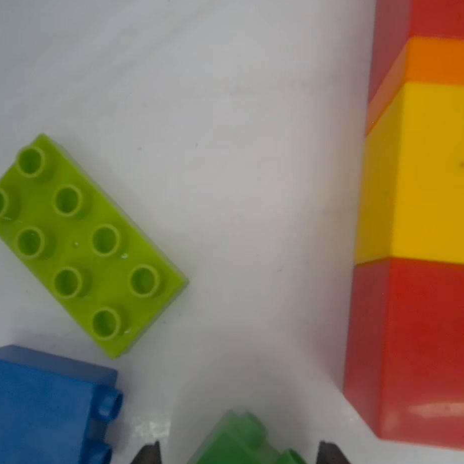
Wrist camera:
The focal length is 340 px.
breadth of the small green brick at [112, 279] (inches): 1.3
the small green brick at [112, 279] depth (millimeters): 102
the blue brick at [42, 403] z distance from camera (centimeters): 9.6
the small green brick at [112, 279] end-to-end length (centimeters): 6.4
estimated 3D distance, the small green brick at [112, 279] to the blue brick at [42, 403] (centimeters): 3.8
